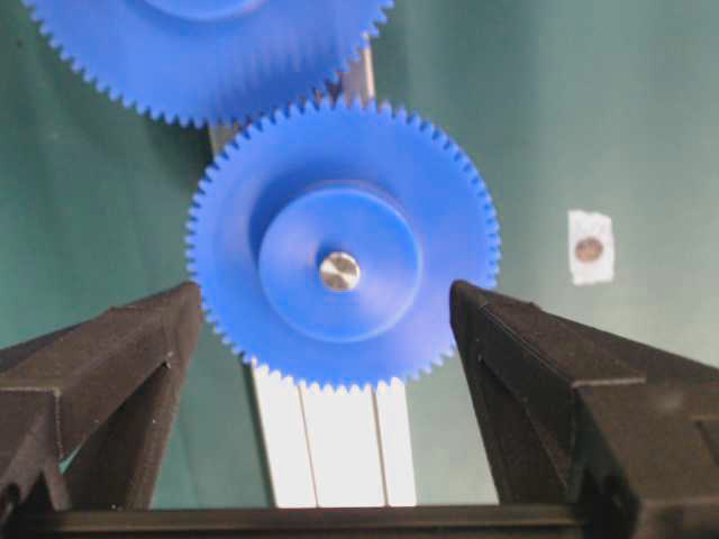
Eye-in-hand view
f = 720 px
(1) Determine the distance from the small gear at (343, 240) to the point at (421, 476).
Solution: Roughly 21.2 centimetres in a straight line.
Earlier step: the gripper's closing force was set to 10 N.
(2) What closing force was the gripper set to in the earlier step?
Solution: The closing force was set to 10 N.
(3) What's the length of the vector from the point at (137, 229) to the point at (136, 189)?
Solution: Close to 1.8 centimetres.
(4) Is the point at (391, 487) nearer to the camera than the small gear at (343, 240), or the other way round?
Solution: The small gear at (343, 240).
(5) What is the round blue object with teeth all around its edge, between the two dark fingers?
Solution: A gear
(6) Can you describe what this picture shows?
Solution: A dark gripper is open around a blue toothed gear with a metal pin at its center, with part of another blue gear above it and a green surface behind.
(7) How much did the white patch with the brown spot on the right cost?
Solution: Can't tell from the photo
